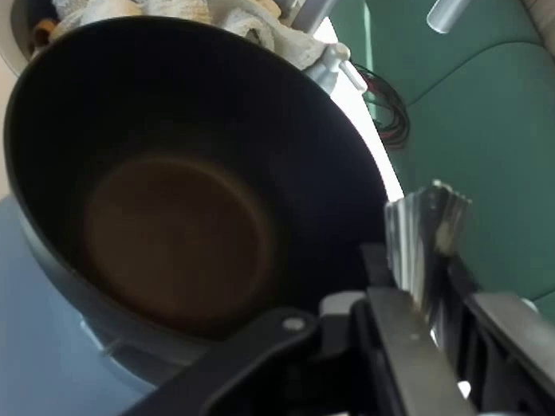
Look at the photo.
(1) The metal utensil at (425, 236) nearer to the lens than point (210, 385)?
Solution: No
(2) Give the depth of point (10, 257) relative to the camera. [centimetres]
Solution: Roughly 28.3 cm.
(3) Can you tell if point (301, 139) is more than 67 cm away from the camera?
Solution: No
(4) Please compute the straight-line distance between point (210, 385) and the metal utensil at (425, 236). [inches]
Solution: They're about 2.8 in apart.
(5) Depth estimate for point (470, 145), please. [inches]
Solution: That's 64.0 in.
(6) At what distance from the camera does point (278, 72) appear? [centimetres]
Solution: 30.3 cm or so.
